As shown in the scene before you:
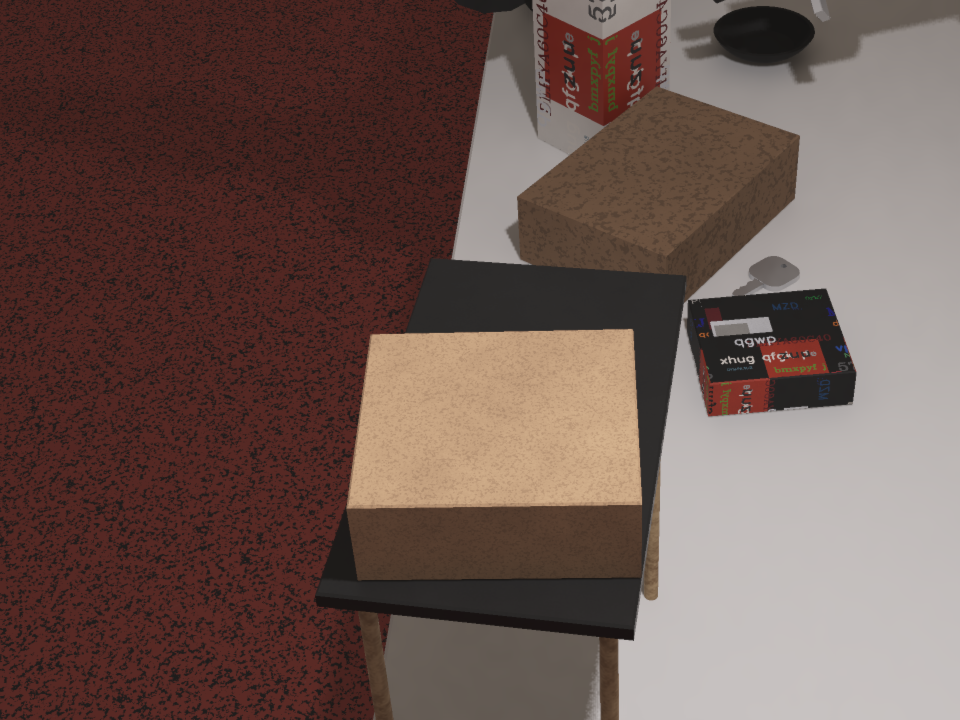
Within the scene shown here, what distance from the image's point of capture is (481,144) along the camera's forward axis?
1.158 m

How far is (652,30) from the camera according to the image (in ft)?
3.561

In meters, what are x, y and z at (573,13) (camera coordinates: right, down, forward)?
(0.061, -0.226, 1.063)

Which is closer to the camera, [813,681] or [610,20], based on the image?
[813,681]

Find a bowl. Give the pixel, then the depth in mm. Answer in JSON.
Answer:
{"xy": [764, 33], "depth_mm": 1245}

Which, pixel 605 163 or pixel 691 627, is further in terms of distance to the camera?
pixel 605 163

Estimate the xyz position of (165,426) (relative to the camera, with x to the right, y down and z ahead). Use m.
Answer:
(-0.360, 0.076, 1.861)

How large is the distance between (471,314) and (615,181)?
0.343m

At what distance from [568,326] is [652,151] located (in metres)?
0.378

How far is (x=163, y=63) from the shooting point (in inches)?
97.86

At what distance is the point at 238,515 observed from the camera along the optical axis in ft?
5.729

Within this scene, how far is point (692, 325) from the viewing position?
0.962 metres

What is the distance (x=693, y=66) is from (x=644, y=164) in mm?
215

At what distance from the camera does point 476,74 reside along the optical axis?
240.8 centimetres

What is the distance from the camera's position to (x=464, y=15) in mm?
2544

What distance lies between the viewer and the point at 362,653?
1.594 meters

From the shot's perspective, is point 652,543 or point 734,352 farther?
point 734,352

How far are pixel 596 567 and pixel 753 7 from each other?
2.522 ft
